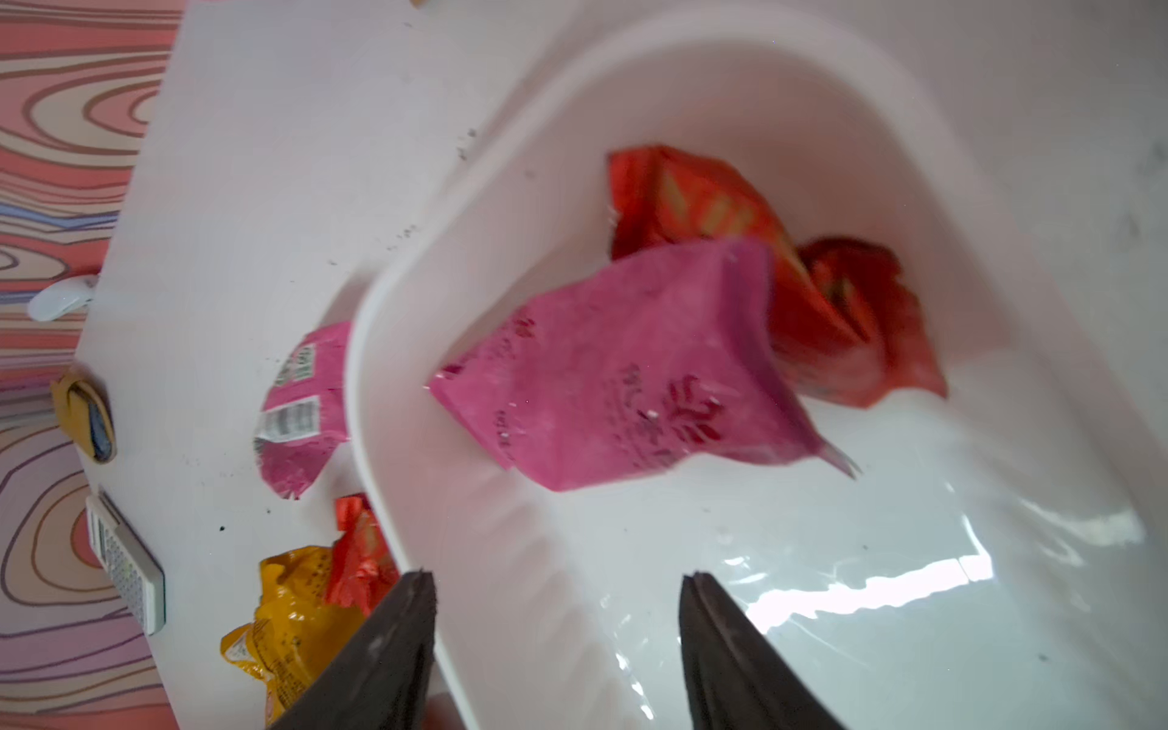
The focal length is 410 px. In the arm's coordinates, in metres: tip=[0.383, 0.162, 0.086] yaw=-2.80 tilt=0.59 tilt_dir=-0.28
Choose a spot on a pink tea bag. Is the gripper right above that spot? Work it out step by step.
Pink tea bag: at (626, 376)
Spot straight below the gripper: (660, 482)
Gap right in the image ≈ 0.005 m, ignoring height (the point only appears left of the landing spot because of the viewpoint)
Gap up in the image ≈ 0.046 m
Image right, in the arm's axes = (cos(yaw), sin(yaw)) = (cos(-2.80), sin(-2.80)) = (-0.942, -0.335)
Image up, in the arm's axes = (-sin(yaw), cos(yaw)) = (0.335, -0.942)
Move = gap right × image right + gap up × image up = 0.005 × (-0.942, -0.335) + 0.046 × (0.335, -0.942) = (0.011, -0.045) m
New position = tip + move = (0.383, 0.162) + (0.011, -0.045) = (0.394, 0.117) m
Distance to move = √(0.011² + (-0.045)²) = 0.046 m
Lined up (within 0.02 m)? 0.046 ≥ 0.02, so no
